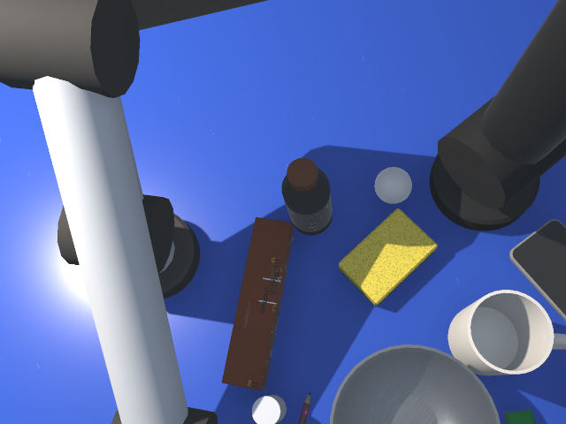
Roughly how far is the ball near (x=393, y=185) from the box near (x=259, y=305) in the actual scene? Give it in centimeters. Roughly is fine. Digits only. -> 20
Estimate how far from the lens the box near (x=259, y=305) is. Give it in centimeters. Roughly is fine. Digits only. -> 61
which is deeper the ball near (x=393, y=185) or the spot at pixel (x=37, y=125) -> spot at pixel (x=37, y=125)
What's the camera depth reading for the cylinder near (x=269, y=410)? Give it in centimeters. Roughly is fine. Digits only. -> 56
I want to know how far the mug near (x=503, y=335) is from the cylinder near (x=269, y=410). Give it in centimeters. Roughly is fine. Digits only. -> 27
